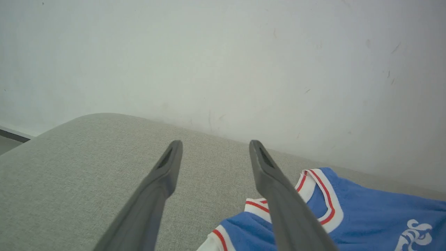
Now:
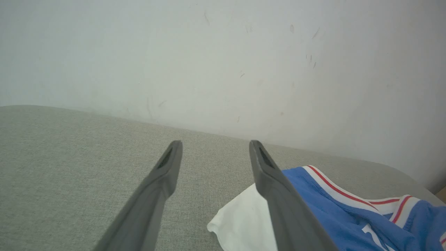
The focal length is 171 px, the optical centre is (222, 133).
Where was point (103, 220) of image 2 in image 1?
[190, 229]
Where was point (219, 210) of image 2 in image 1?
hidden
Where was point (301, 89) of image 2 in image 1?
[374, 107]
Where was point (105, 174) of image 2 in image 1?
[185, 183]
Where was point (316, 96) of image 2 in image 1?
[391, 115]
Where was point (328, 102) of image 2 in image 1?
[407, 123]
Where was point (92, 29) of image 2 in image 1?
[170, 49]
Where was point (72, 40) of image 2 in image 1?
[153, 59]
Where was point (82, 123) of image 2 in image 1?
[160, 132]
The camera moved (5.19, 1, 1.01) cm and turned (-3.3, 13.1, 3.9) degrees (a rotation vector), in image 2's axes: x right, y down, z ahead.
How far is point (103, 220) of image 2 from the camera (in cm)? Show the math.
Match in image 1: (190, 229)
Lens distortion: too large to triangulate
Depth ≈ 17.0 cm
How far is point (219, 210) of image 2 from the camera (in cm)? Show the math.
Match in image 1: hidden, so can't triangulate
Depth ≈ 21.4 cm
